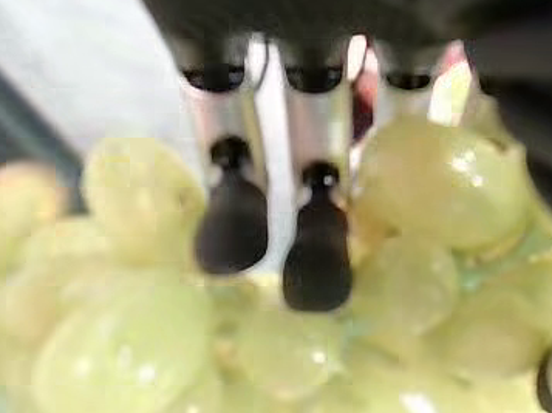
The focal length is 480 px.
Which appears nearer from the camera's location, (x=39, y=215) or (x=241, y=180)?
(x=241, y=180)

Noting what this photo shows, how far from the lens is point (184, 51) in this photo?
4.08 inches

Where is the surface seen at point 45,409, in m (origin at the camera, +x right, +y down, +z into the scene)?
(-0.043, 0.039, 0.096)

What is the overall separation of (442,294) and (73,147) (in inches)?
12.99

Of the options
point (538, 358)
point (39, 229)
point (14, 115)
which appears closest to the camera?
point (538, 358)

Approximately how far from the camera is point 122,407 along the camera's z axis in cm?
9.4

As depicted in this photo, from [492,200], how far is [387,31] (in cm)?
3.8

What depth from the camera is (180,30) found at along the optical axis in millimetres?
97

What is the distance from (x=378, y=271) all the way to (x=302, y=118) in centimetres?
3.9

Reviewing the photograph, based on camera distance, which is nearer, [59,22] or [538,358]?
[538,358]

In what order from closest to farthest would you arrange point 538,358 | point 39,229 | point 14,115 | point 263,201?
point 538,358
point 263,201
point 39,229
point 14,115

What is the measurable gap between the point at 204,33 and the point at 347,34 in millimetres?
25

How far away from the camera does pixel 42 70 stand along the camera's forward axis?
38.9 cm

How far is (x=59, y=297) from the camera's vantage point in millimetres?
114

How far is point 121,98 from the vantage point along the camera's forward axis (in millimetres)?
416

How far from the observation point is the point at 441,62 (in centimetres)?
10.2

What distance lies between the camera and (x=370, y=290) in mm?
105

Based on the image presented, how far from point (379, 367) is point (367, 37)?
71mm

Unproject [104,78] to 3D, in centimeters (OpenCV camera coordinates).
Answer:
(-12.3, -9.2, 41.6)

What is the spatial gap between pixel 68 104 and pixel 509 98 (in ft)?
1.226

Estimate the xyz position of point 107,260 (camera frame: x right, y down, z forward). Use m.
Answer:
(-0.041, 0.014, 0.129)

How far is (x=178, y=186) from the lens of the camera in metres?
0.129

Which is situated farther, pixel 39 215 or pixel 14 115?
pixel 14 115
